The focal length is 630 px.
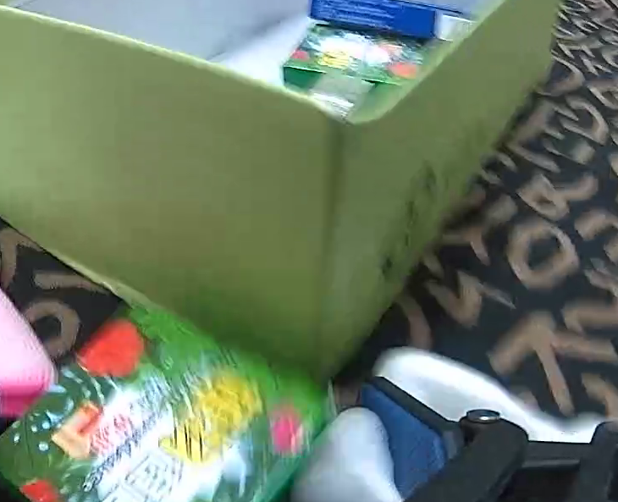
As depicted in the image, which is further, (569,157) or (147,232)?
(569,157)

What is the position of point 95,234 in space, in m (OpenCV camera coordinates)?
(-0.062, -0.005, 0.175)

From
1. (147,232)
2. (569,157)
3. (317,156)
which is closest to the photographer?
(317,156)

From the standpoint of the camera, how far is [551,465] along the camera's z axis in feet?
0.298

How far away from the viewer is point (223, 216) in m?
0.138

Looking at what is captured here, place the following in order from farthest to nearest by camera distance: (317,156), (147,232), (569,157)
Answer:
(569,157), (147,232), (317,156)

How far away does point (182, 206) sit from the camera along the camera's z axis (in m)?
0.143

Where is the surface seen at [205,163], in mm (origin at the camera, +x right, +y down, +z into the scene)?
(-22, -18, 131)

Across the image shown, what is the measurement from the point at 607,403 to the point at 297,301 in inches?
3.96

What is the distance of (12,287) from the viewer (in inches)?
7.24

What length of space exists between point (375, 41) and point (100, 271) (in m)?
0.203

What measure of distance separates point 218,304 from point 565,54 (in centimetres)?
31.9

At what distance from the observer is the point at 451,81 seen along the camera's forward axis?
154mm

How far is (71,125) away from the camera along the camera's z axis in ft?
0.492

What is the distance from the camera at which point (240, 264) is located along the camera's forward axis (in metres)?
0.145

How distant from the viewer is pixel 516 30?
0.212 meters

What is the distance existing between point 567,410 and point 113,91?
0.146m

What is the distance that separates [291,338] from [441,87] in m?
0.071

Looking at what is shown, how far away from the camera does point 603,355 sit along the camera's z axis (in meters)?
0.181

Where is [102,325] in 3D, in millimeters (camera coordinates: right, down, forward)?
(-59, 22, 175)

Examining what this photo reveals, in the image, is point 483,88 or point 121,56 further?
point 483,88

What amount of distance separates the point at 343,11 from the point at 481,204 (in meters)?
0.148

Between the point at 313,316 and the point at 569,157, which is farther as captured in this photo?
the point at 569,157
